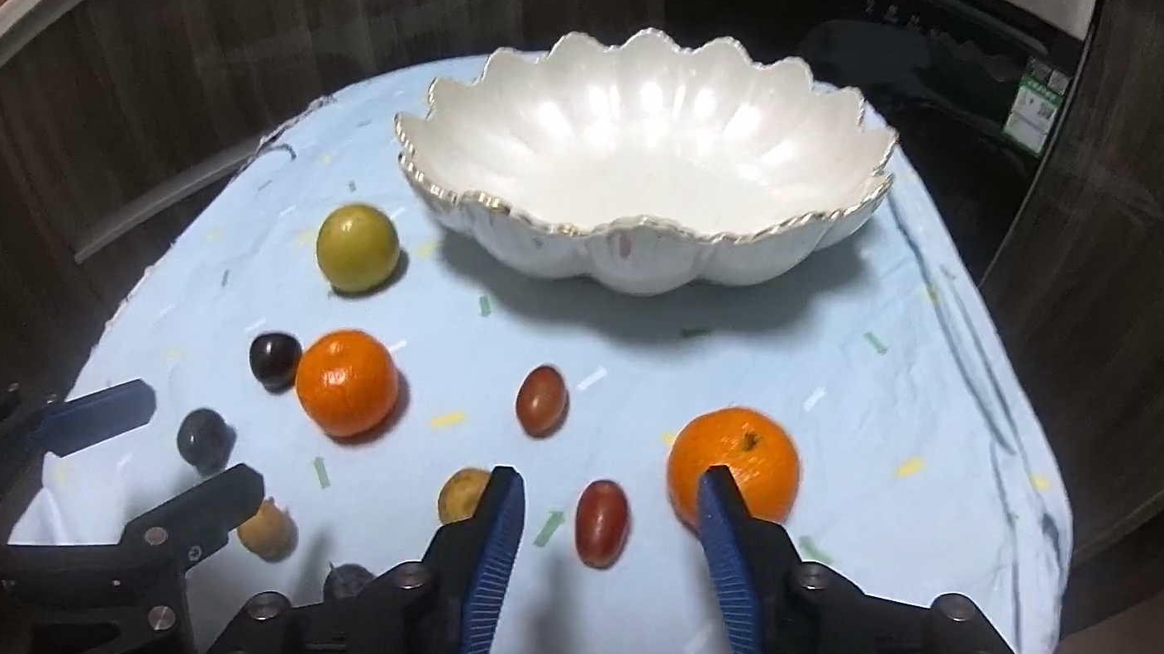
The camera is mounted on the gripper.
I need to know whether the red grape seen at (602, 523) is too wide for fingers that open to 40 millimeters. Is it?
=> nope
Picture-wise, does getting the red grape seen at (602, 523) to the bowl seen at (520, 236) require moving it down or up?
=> up
